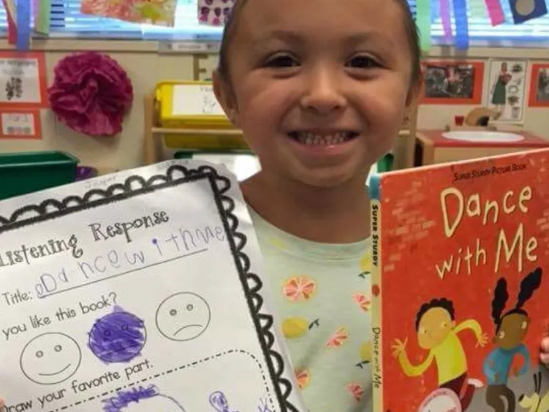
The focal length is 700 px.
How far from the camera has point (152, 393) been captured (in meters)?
0.59

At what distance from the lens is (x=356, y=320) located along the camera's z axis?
0.70 meters

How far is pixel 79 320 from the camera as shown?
1.90 ft

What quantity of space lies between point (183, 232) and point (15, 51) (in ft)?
5.10

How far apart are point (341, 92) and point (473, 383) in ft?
0.92

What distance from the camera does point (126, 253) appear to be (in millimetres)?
600

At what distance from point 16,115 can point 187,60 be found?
51 cm

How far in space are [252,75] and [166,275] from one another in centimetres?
21

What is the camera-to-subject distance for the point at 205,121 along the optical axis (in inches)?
70.0

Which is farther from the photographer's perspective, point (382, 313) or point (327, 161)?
point (327, 161)

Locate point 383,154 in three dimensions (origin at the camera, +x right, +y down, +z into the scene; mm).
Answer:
(111, -52, 712)

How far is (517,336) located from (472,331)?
62mm

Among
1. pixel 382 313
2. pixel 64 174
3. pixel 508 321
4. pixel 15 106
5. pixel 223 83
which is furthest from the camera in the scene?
pixel 15 106

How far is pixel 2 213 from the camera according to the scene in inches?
22.7

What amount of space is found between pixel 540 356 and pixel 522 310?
0.06 meters

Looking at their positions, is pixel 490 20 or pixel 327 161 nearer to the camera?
pixel 327 161

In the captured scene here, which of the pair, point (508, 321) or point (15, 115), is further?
point (15, 115)

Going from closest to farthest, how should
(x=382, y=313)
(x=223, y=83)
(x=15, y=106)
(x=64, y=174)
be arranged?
(x=382, y=313)
(x=223, y=83)
(x=64, y=174)
(x=15, y=106)

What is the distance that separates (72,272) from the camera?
59 centimetres

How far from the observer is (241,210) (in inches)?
25.3

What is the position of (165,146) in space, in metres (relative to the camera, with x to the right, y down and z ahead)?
(-0.29, -0.16, 1.90)

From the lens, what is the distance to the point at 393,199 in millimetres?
517

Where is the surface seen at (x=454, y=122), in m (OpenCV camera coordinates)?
(0.53, -0.24, 2.06)
